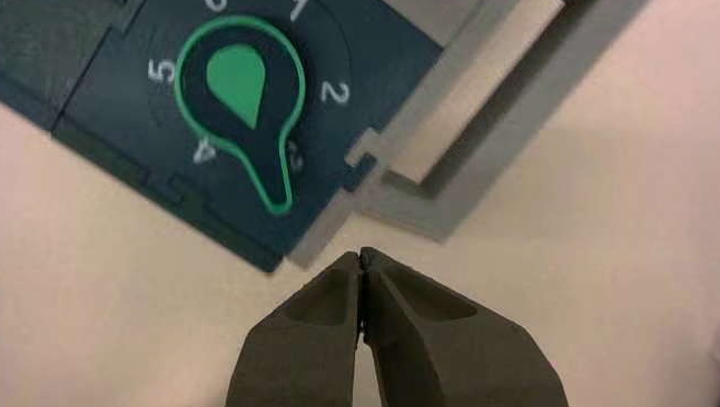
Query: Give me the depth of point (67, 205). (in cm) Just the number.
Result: 26.2
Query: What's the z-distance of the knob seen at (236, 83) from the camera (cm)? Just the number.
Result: 14.3
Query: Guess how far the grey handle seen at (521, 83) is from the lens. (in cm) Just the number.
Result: 17.6
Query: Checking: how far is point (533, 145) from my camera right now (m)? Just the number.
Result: 0.269
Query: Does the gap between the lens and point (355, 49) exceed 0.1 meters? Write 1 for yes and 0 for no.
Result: 1
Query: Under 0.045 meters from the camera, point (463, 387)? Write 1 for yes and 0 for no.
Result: 0
